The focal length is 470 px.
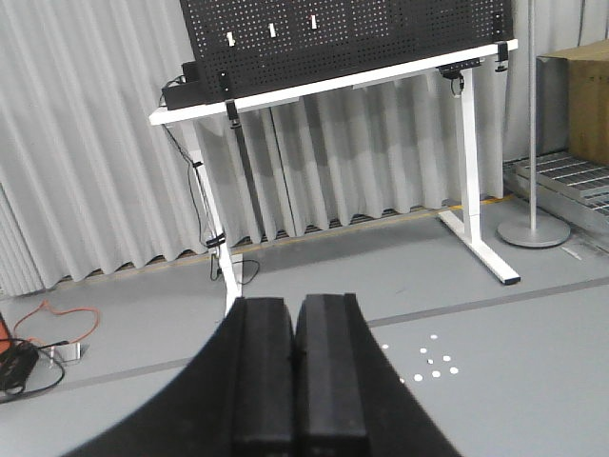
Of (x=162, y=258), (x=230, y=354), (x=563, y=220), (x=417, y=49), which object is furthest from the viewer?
(x=162, y=258)

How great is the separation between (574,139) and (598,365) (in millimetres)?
1246

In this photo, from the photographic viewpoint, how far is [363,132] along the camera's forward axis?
2.22m

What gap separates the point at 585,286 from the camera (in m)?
1.61

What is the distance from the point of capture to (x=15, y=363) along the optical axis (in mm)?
1713

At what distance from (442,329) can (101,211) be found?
167.6cm

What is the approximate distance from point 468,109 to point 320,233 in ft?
3.11

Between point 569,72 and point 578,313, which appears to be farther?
point 569,72

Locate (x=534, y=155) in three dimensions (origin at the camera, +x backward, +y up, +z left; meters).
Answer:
(-1.879, 0.212, -0.955)

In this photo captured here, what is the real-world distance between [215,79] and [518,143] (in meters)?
1.76

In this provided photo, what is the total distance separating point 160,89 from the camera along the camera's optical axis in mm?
2134

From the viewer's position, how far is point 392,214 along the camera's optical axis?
94.42 inches

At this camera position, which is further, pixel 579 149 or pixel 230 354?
pixel 579 149

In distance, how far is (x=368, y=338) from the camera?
102mm

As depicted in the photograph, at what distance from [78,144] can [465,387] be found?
190.2 centimetres

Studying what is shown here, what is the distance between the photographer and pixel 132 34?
79.89 inches

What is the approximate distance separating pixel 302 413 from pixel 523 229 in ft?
7.09

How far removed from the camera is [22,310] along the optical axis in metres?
2.24

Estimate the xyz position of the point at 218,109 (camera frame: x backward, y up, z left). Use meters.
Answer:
(-1.447, 0.308, 0.232)

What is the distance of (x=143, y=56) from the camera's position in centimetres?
206.9

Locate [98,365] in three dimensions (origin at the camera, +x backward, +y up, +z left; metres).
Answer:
(-1.713, -0.566, 0.707)

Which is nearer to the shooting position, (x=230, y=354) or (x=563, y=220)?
(x=230, y=354)

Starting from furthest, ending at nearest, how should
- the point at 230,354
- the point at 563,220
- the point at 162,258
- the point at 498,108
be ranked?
the point at 162,258
the point at 498,108
the point at 563,220
the point at 230,354
